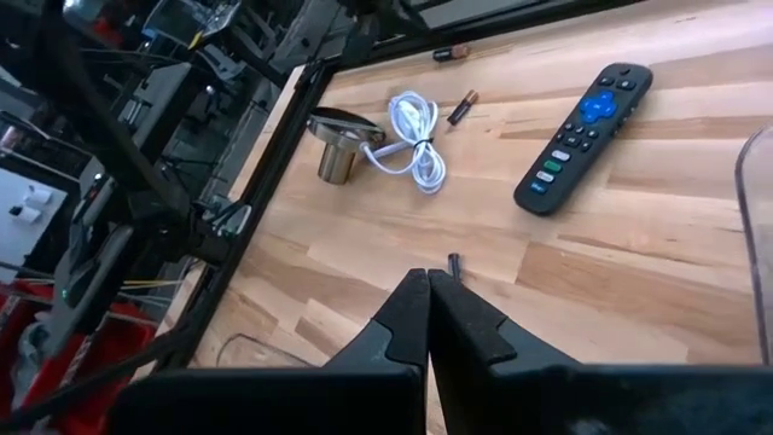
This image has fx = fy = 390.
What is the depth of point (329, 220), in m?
0.523
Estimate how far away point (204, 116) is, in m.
3.417
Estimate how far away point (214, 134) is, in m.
3.459
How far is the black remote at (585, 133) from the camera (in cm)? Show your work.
Physical size ≈ 14.1 cm
Endpoints: (528, 211), (636, 65)
Size in pixels = √((636 - 528)² + (211 - 65)²) = 182 px
Depth = focal length × physical size / size in pixels = 390 × 14.1 / 182 = 30.2 cm
